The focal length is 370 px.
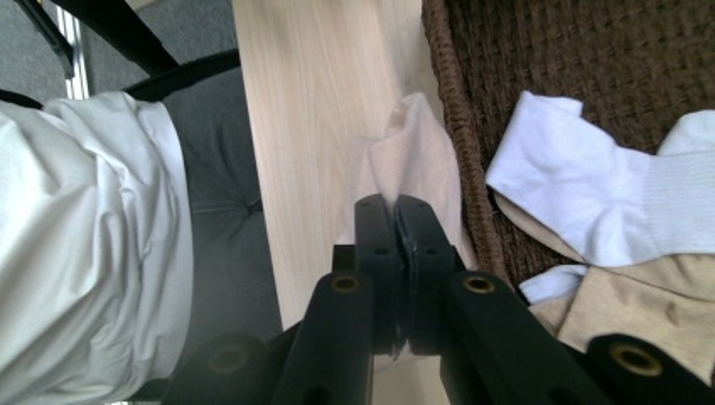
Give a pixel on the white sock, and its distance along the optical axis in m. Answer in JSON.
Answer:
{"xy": [591, 194], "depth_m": 0.258}

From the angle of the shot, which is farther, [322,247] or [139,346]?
[139,346]

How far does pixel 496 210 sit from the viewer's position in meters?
0.28

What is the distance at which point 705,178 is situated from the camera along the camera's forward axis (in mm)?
235

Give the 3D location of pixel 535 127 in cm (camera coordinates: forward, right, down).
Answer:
(26.7, 13.0, -5.4)

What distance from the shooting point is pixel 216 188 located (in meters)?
0.44

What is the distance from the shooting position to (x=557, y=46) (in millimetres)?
288

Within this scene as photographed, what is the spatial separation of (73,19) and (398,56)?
4.721 feet

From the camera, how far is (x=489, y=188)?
27.8cm

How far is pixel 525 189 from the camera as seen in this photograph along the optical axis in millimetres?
265

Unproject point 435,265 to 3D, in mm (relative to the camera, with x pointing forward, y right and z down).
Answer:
(80, 17, 14)

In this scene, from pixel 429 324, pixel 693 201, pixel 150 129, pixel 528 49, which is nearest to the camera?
pixel 429 324

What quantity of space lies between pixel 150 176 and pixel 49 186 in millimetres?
85

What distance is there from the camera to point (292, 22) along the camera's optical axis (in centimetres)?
34.8

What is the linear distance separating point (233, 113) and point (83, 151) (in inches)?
6.10

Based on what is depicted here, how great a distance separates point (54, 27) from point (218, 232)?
1.24m

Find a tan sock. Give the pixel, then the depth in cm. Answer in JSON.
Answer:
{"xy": [641, 311], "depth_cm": 24.0}

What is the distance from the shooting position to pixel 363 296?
68 millimetres
